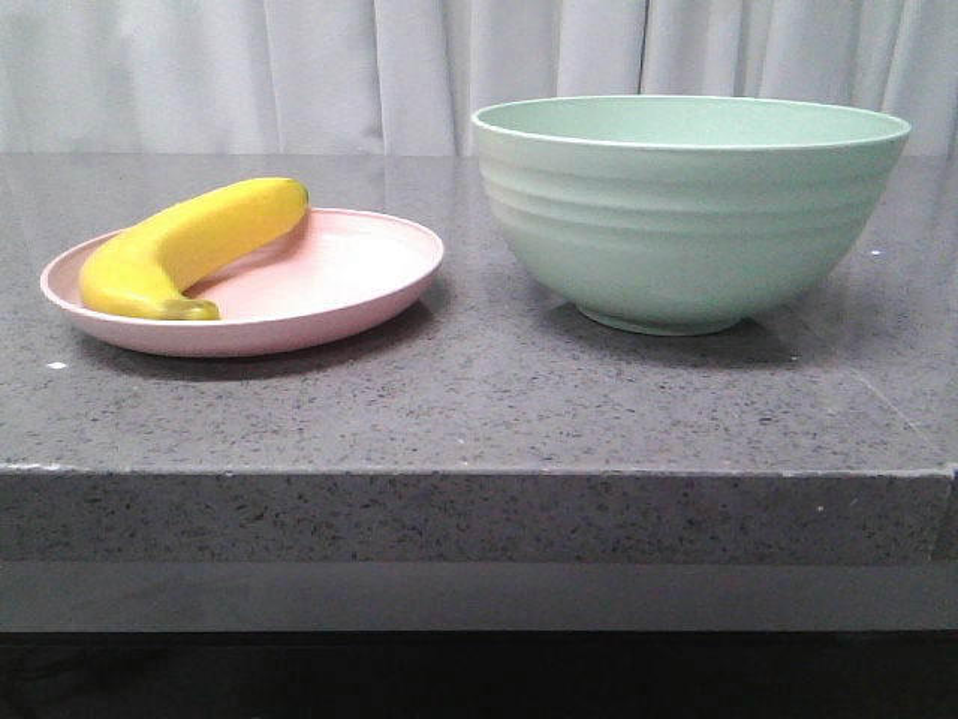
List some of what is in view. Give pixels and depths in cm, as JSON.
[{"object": "white curtain", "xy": [77, 75], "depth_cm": 80.4}]
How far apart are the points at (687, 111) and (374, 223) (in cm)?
20.2
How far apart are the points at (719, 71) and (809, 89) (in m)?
0.097
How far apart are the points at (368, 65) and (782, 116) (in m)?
0.521
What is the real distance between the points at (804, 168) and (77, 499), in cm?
28.4
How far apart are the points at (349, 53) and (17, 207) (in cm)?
44.1
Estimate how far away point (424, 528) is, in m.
0.259
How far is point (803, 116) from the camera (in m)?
0.402
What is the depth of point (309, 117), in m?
0.819
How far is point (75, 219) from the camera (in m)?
0.865
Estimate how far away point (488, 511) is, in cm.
25.6
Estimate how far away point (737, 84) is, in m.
0.831
